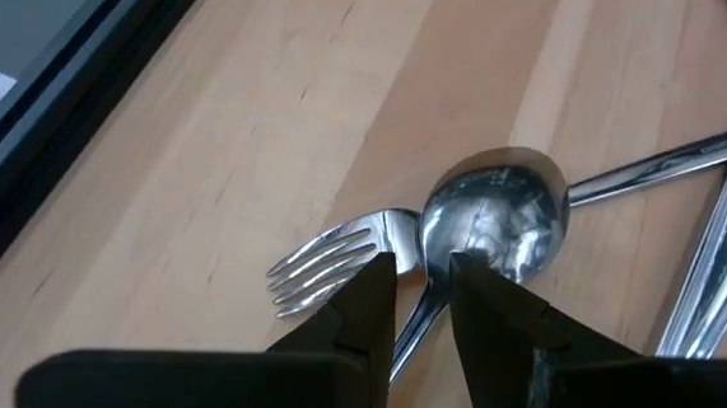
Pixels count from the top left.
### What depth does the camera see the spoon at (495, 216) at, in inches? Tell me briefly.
Relative to the camera, the spoon at (495, 216) sits at a depth of 4in.

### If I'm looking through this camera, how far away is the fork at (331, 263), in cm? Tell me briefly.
The fork at (331, 263) has a depth from the camera of 13cm.

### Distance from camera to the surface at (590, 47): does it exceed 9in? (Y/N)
N

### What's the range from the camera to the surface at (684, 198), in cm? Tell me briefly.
The camera is separated from the surface at (684, 198) by 13cm.

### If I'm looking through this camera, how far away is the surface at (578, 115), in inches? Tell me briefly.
From the lens, the surface at (578, 115) is about 6in away.

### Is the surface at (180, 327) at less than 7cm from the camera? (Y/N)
N

